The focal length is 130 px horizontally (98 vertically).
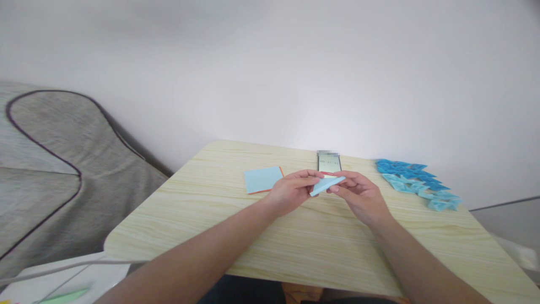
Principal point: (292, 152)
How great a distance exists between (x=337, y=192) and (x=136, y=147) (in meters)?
0.809

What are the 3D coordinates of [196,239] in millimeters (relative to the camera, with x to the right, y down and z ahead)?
(-147, 177, 205)

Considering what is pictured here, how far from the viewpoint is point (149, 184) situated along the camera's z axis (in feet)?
2.015

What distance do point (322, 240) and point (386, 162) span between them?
15.26 inches

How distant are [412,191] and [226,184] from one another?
1.717 ft

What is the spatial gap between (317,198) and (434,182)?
0.398 metres

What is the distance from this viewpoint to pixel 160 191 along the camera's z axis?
0.307 meters

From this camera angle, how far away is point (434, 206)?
35.9 cm

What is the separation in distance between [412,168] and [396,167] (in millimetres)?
62

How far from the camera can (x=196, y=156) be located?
0.397 m

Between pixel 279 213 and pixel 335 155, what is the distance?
0.308 meters

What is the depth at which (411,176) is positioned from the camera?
1.407 ft

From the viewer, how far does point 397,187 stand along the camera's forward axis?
1.296ft

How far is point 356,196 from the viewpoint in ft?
0.783

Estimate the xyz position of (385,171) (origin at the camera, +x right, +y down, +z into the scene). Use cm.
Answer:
(30.2, 7.9, 43.4)

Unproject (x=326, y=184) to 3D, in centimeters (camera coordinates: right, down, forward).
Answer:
(6.7, 8.3, 26.5)

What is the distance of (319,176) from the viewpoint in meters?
0.290

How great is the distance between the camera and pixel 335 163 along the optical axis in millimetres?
438
